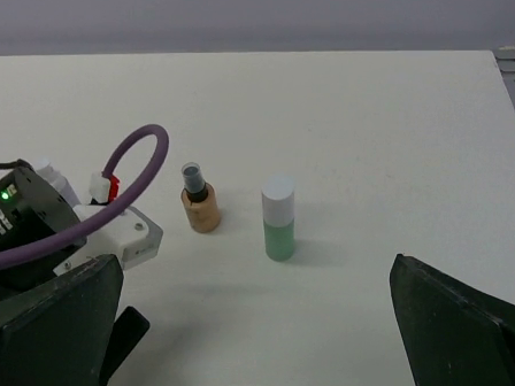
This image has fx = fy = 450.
Input: To slide the beige bottle near column 199, row 207 toward the green-white bottle near column 278, row 219, which way do I push it, left or right, from the camera's view?
Output: Right
Input: Taking x as the pixel column, increasing rightward, which object would argmin over x return: the beige bottle near column 199, row 207 or the green-white bottle near column 278, row 219?
Output: The beige bottle
